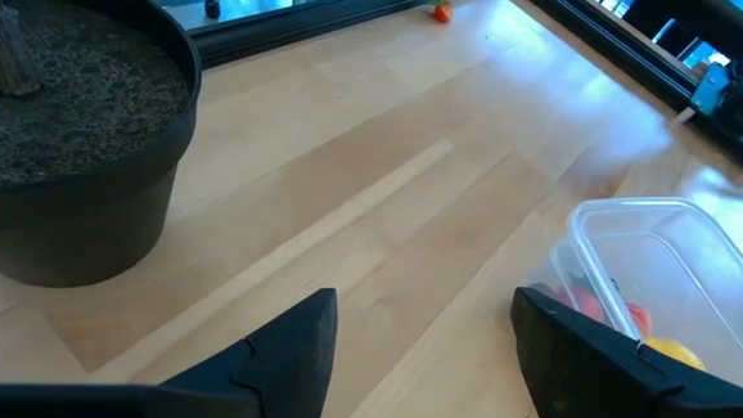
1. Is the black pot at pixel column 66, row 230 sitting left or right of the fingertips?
Left
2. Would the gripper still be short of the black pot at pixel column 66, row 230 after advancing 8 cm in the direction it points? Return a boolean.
False
